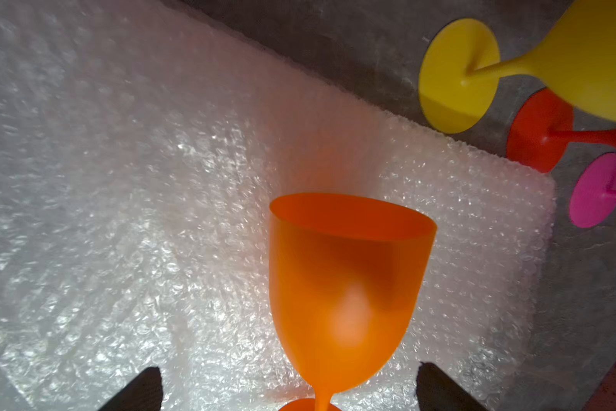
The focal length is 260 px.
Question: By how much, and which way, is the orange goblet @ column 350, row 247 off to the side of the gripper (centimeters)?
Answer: right by 2.4

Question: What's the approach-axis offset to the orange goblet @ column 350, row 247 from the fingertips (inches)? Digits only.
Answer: 1.1

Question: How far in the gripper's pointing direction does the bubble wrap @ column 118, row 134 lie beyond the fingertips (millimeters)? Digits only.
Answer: 76

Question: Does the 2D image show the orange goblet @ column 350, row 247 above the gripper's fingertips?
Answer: yes

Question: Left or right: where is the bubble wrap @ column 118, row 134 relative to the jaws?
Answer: left

